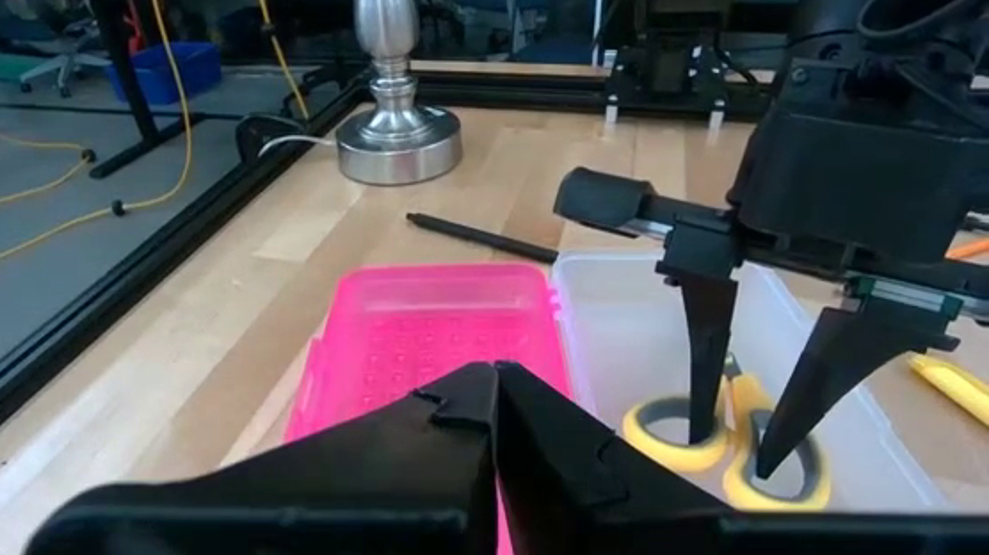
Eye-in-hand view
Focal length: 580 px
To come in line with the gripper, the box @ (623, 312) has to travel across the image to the left.
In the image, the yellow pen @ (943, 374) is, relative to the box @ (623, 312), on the right.
